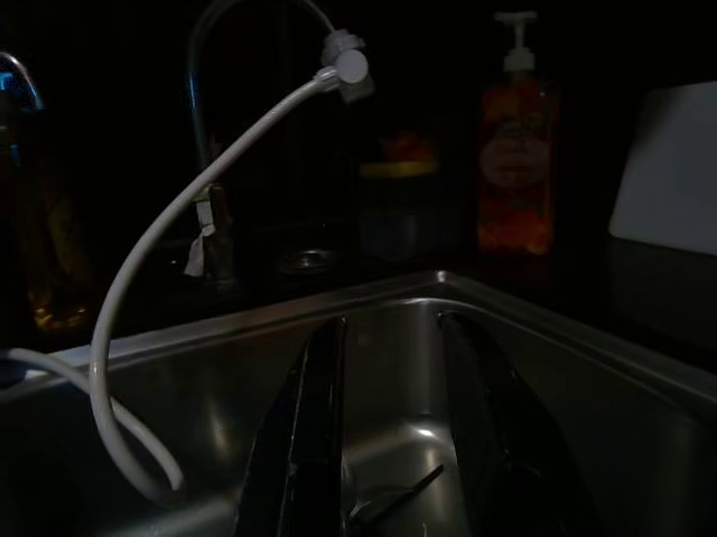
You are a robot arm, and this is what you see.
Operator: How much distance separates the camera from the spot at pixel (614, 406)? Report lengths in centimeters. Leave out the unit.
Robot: 35.9
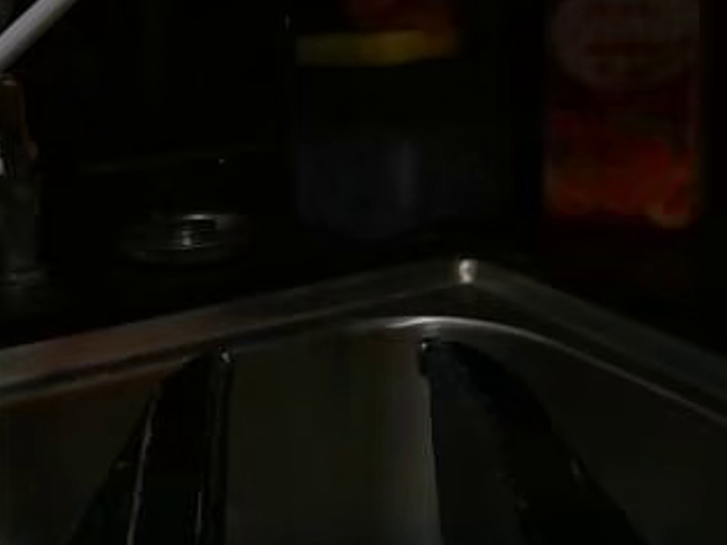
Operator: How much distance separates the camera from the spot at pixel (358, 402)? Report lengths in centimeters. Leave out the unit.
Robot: 53.7
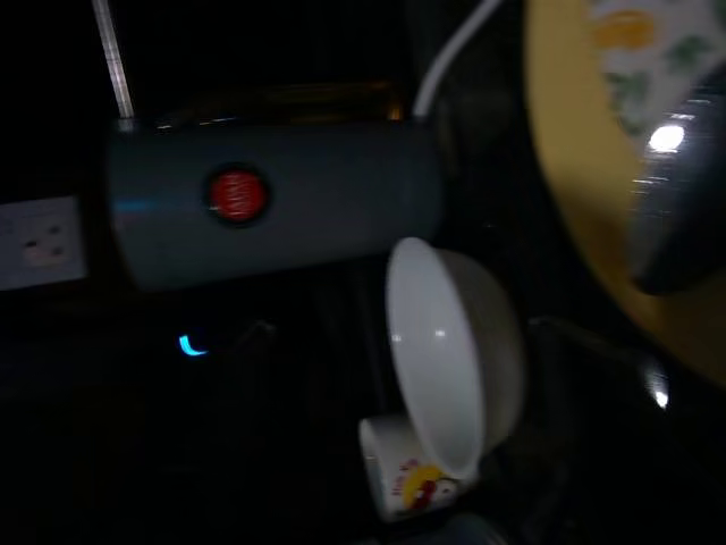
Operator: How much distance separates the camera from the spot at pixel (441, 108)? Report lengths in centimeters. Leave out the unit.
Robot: 38.3
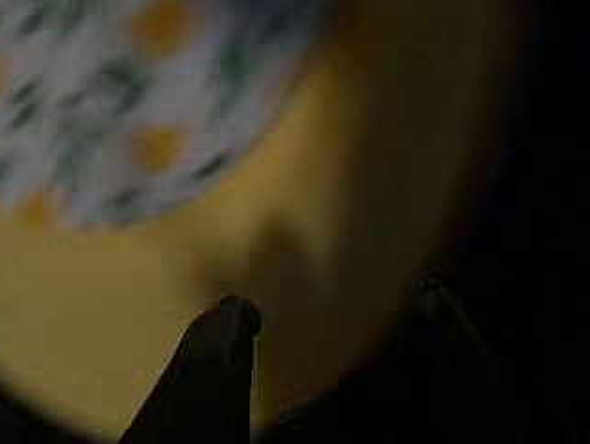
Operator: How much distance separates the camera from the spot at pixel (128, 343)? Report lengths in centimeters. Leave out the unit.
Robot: 17.7
